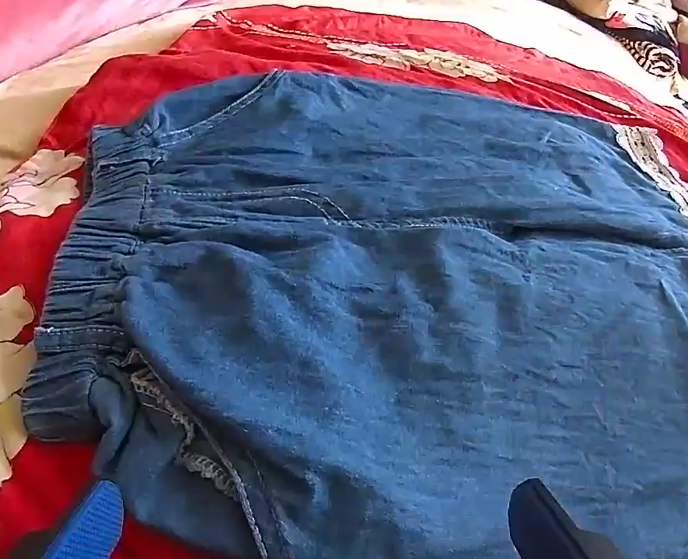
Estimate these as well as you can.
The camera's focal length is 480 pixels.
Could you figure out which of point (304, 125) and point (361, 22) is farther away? point (361, 22)
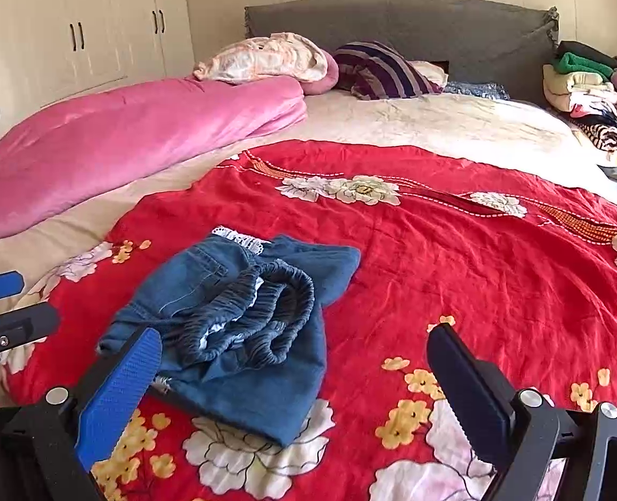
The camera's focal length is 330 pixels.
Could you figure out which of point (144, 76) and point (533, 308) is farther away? point (144, 76)
